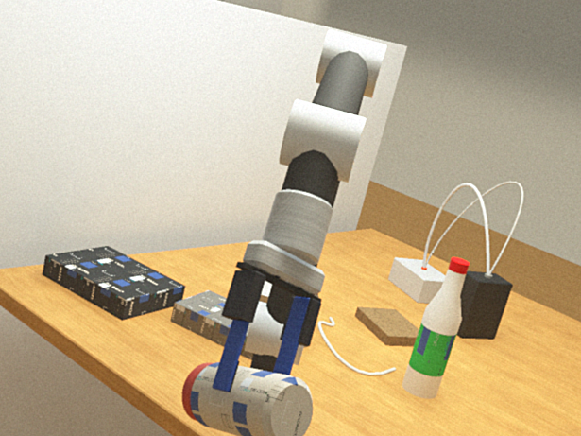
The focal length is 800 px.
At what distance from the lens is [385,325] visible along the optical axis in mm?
1501

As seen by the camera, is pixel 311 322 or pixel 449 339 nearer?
pixel 311 322

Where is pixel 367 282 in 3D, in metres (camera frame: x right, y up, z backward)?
(0.172, -0.145, -1.792)

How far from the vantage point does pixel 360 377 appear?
1306 mm

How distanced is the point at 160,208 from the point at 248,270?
3.080 ft

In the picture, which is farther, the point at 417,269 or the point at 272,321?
the point at 417,269

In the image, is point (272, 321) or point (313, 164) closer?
point (313, 164)

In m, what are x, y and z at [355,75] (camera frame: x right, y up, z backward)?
(0.079, 0.172, -0.963)

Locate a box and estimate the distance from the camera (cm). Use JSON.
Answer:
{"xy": [388, 325], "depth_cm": 150.5}

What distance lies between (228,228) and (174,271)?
339 millimetres

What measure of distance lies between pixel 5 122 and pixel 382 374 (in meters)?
0.757

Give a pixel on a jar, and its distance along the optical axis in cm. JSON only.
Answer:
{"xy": [250, 405], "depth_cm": 73.5}

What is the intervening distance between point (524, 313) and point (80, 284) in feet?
3.423

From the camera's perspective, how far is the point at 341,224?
225.0 cm

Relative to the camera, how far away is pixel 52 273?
1.378 metres

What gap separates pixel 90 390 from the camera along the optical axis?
5.666 feet

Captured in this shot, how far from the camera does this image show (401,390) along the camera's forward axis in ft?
4.260

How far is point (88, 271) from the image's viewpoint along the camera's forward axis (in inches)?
53.46

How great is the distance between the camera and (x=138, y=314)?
52.15 inches
